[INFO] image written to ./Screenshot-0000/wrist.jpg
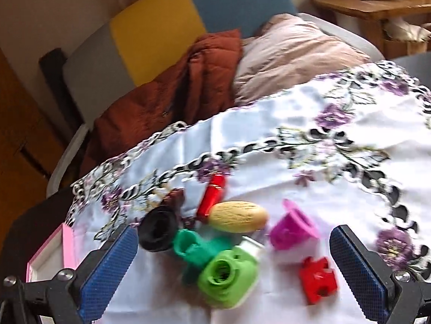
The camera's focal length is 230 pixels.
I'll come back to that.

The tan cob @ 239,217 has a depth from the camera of 10.2 inches.
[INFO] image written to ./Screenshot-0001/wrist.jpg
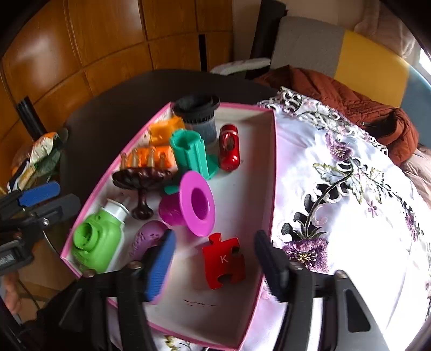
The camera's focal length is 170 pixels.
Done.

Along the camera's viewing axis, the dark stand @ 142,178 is 5.4 inches out.
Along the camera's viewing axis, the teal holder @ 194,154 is 5.9 inches out.
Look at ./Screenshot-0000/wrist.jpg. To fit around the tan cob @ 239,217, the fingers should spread 1.5 inches.
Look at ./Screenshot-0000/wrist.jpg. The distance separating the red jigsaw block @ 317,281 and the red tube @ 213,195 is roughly 6.8 inches.
